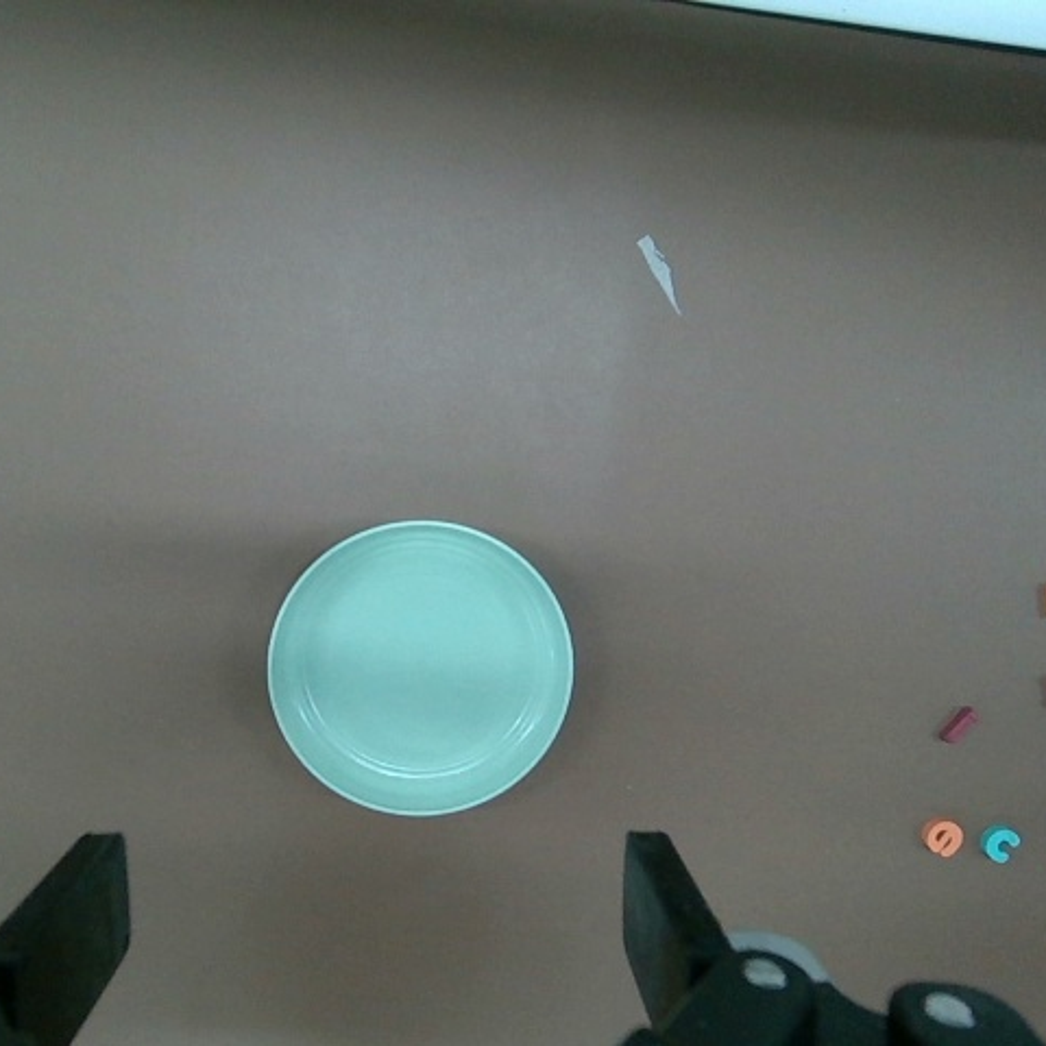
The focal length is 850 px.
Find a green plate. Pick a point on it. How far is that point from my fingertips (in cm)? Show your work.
Where the fingertips would meet: pixel (378, 851), depth ≈ 16.4 cm
Green plate: pixel (421, 663), depth ≈ 56.3 cm
Forward = object depth − fingertip depth = 56.3 − 16.4 = 39.9 cm
Right of the fingertips ≈ 0.4 cm
Down from the fingertips ≈ 2.5 cm
Total distance = √(forward² + right² + down²) = √(39.9² + 0.4² + 2.5²) = 40.0 cm
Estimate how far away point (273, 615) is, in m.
0.56
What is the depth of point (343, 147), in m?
0.52
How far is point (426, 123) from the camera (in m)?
0.52
